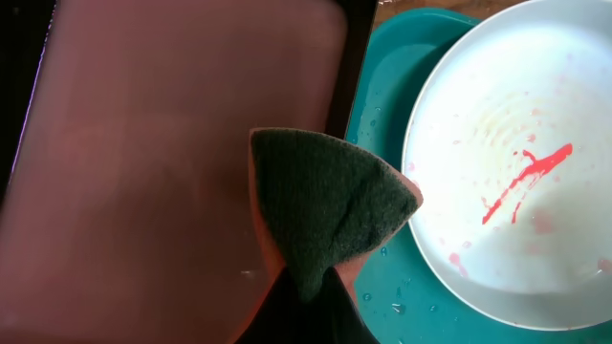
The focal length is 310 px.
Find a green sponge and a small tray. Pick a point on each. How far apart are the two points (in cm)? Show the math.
Green sponge: pixel (337, 202), depth ≈ 9.0 cm
Small tray: pixel (413, 313), depth ≈ 19.3 cm
Offset in the image plane ≈ 9.9 cm
Depth offset = 19.3 - 9.0 = 10.3 cm
Distance = √(offset in the image plane² + depth offset²) = √(9.9² + 10.3²) = 14.3 cm
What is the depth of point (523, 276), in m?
0.19
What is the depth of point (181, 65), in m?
0.19
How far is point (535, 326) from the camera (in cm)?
18.3
